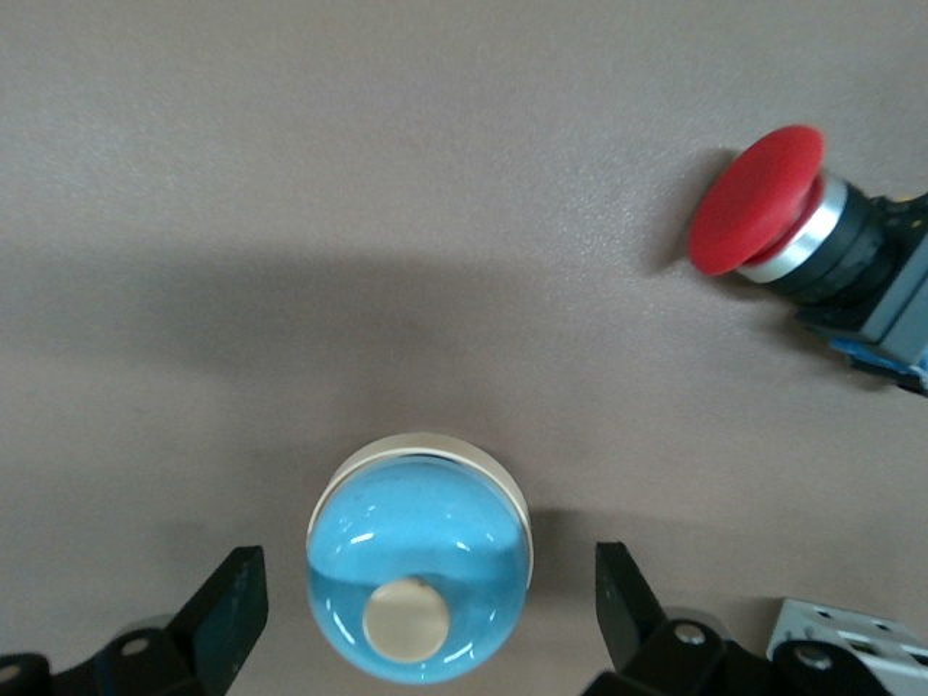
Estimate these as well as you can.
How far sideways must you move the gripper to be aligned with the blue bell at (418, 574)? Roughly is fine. left 1 mm
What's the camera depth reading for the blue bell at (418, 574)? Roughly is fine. 131 mm
